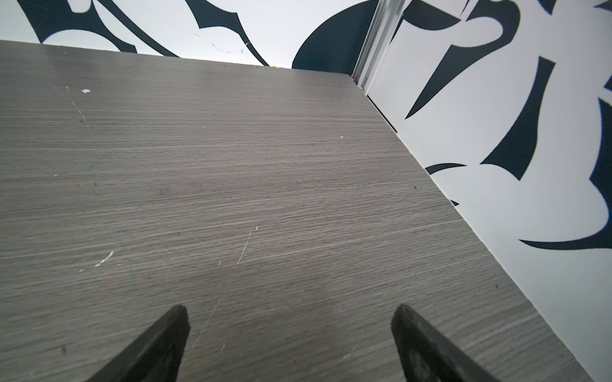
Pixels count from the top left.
Query: How far is the spot at pixel <208, 339> from where the picture was taken? Answer in cm.
Result: Around 13.1 cm.
Query: How do the spot at pixel <375, 95> and the spot at pixel <37, 151> compare, which is closer to the camera?
Result: The spot at pixel <37, 151>.
Query: Depth estimate for the spot at pixel <337, 160>, please. Answer in cm.
Result: Around 26.4 cm.
Query: How far from the spot at pixel <337, 309> is the spot at pixel <337, 160>? Answer in cm.
Result: Around 16.1 cm.
Query: Depth estimate for the spot at pixel <47, 179>, please. Answer in cm.
Result: Around 17.5 cm.
Query: Can you tell me which is farther away, the spot at pixel <337, 309> or the spot at pixel <214, 213>?
Result: The spot at pixel <214, 213>.
Query: What's the spatial distance between the spot at pixel <375, 95> and the spot at pixel <47, 179>? Answer in cm.
Result: Around 50.2 cm.
